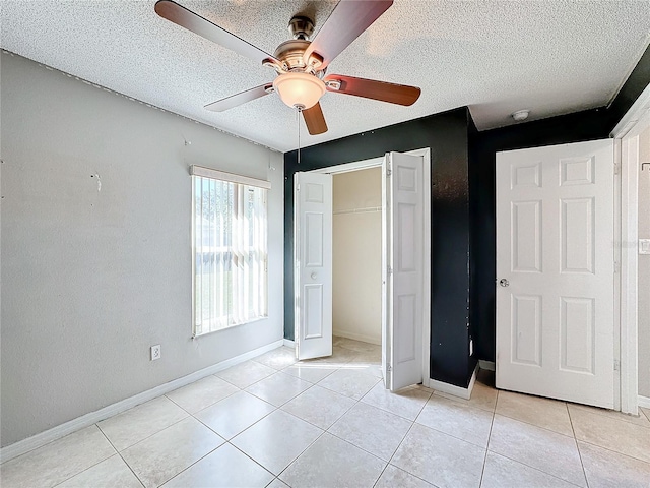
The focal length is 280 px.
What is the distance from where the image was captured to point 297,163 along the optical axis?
3.49 m

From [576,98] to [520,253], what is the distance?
4.17ft

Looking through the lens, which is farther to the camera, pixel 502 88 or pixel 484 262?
pixel 484 262

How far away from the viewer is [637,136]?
2070 millimetres

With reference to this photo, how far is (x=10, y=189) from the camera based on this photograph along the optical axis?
1683 mm

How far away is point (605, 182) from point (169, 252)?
3.59m

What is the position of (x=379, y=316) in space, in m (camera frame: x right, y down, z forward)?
(0.71, 0.95, 3.65)

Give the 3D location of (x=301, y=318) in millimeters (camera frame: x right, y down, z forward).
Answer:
(-263, 823, 3084)

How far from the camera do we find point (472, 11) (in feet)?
4.41

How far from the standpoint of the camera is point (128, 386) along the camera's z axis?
218 cm

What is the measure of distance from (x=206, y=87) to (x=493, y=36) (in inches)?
72.4

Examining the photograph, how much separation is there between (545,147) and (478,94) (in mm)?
783

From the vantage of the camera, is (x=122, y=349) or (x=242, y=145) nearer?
(x=122, y=349)

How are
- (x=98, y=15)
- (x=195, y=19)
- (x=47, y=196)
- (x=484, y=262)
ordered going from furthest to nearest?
(x=484, y=262), (x=47, y=196), (x=98, y=15), (x=195, y=19)

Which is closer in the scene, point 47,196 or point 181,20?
point 181,20

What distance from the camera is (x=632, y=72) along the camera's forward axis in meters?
1.78

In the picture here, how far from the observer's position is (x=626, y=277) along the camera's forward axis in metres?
2.12

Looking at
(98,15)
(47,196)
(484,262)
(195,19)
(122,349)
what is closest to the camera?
(195,19)

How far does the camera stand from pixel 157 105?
232cm

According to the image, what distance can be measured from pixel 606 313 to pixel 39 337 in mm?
4021

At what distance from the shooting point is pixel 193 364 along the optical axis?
2619mm

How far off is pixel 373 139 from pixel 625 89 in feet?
6.03

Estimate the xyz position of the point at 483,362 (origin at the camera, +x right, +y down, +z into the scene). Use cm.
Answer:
(164, 122, 289)
